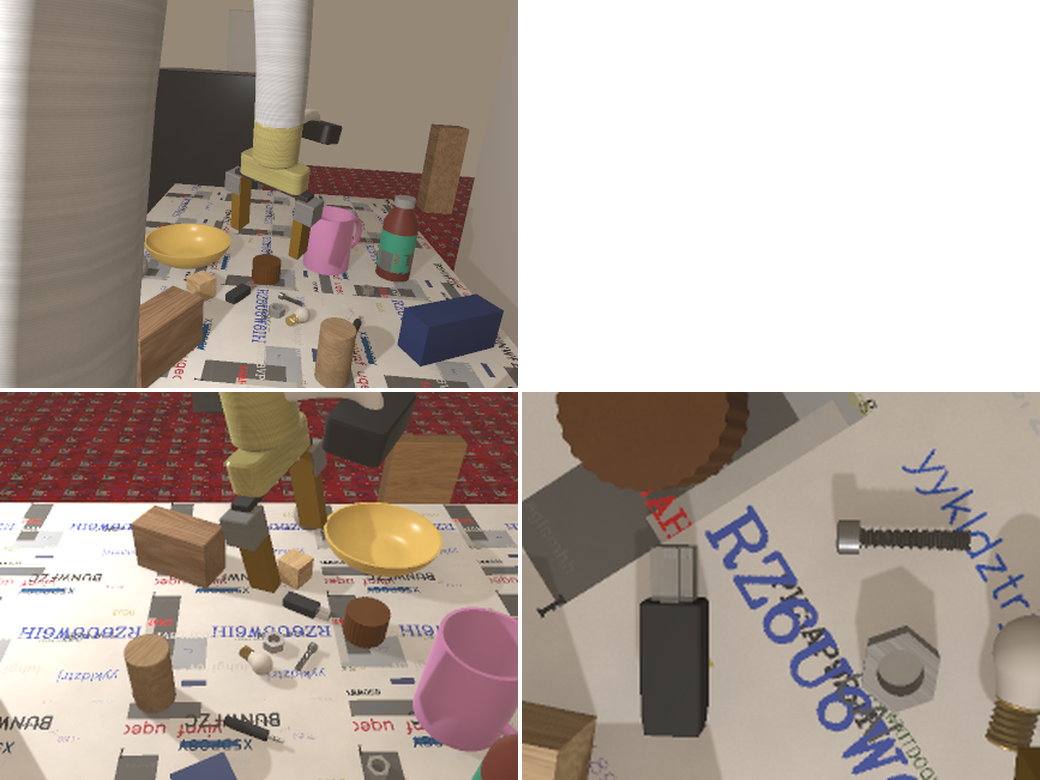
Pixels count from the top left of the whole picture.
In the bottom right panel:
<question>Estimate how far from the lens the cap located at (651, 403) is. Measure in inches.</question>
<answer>The depth is 7.6 in.</answer>
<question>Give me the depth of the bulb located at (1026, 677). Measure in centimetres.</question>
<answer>That's 20.2 cm.</answer>
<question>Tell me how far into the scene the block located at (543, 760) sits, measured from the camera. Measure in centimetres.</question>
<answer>Somewhere near 21.1 cm.</answer>
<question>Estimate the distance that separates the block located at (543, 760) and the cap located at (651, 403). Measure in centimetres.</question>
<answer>It's about 9.5 cm.</answer>
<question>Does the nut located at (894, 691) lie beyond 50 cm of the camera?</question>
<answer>Nope</answer>
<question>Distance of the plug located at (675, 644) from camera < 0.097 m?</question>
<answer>Nope</answer>
